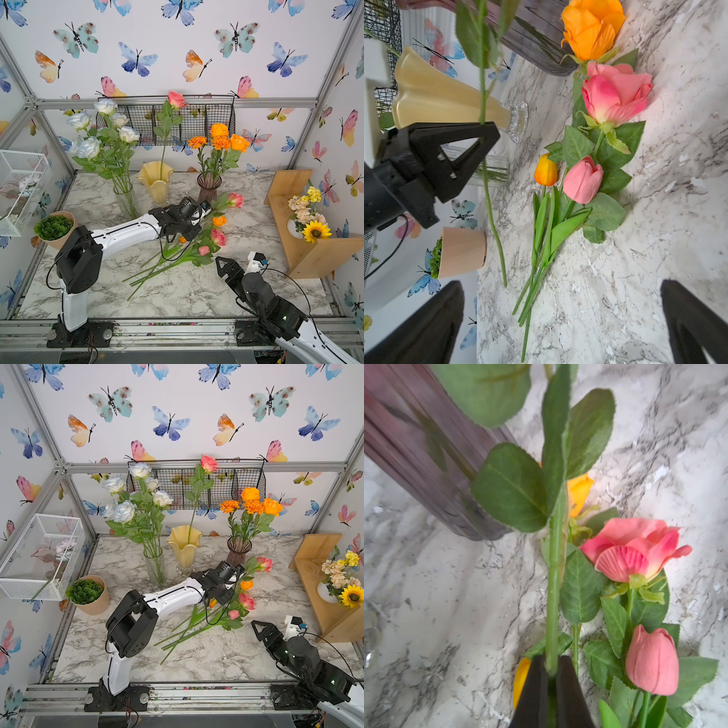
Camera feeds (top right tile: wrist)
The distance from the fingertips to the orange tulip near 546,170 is 21.7 centimeters.
